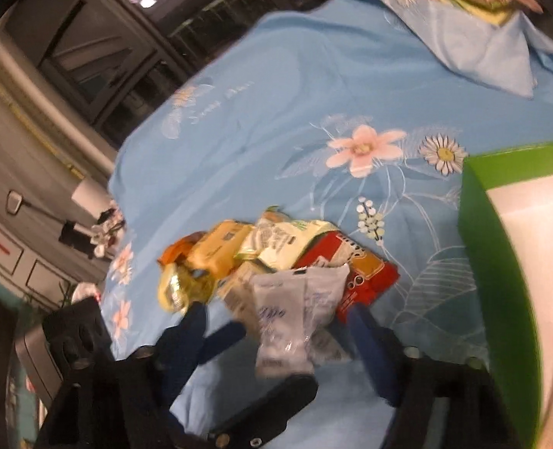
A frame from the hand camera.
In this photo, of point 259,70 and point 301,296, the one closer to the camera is point 301,296.
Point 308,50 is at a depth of 38.4 cm.
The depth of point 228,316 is 23.8 cm.
